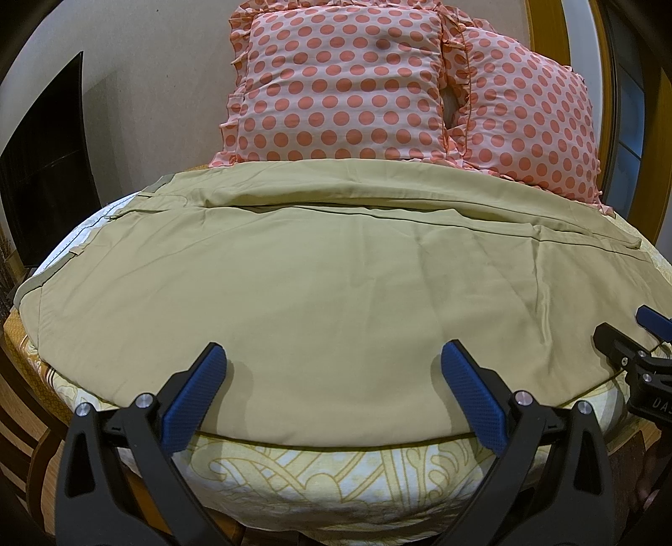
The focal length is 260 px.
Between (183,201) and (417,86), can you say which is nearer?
(183,201)

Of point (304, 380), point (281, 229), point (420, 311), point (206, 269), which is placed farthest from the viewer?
point (281, 229)

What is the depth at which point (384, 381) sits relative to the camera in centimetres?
10.2

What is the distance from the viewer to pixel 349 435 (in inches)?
3.36

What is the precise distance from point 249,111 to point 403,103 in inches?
11.53

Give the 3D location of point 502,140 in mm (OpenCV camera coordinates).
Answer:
(327, -264, 374)

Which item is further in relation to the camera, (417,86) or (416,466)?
(417,86)

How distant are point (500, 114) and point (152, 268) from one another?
59.6cm

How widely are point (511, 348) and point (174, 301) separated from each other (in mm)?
201

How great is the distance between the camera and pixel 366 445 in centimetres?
8.3

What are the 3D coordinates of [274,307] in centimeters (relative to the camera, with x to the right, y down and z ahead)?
(-3.5, 1.8, 14.5)

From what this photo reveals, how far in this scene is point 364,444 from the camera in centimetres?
8.3

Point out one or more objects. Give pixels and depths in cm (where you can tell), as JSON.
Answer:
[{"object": "yellow patterned sheet", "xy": [328, 475], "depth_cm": 7.4}, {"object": "dark panel", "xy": [46, 168]}]

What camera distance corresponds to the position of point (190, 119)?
513mm

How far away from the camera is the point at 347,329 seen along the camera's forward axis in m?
0.129

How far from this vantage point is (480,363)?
0.104 meters

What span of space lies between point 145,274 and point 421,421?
20.8 cm

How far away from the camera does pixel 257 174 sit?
14.19 inches
